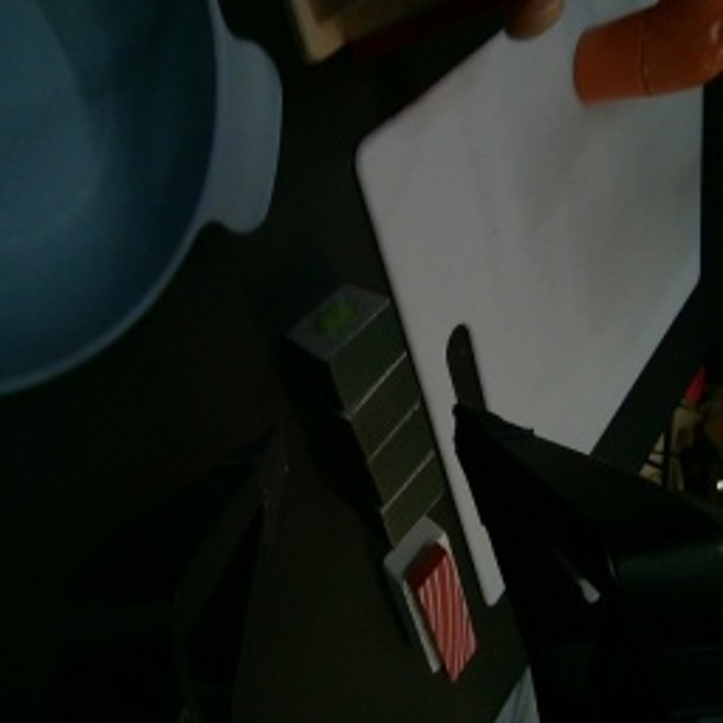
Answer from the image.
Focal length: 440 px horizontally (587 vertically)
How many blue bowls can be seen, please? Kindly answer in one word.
One
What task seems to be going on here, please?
A gripper reaching for small objects
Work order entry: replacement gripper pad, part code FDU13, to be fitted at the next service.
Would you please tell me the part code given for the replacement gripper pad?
The part code for the replacement gripper pad is FDU13.
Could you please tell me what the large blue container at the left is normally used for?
Holding or mixing food
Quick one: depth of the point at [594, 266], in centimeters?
Roughly 31.1 centimetres.
